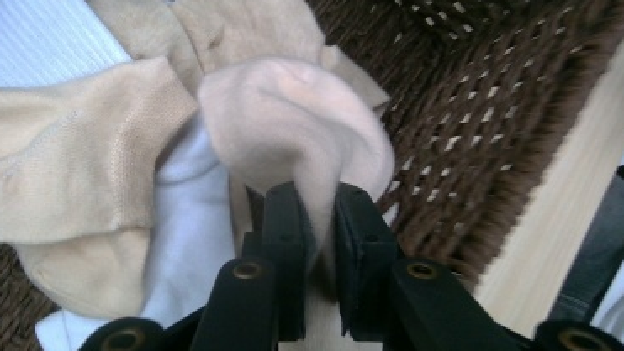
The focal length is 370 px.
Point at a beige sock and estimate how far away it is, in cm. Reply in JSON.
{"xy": [49, 150], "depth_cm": 12.9}
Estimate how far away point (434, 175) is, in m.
0.15
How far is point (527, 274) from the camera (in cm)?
25.6
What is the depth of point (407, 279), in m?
0.07
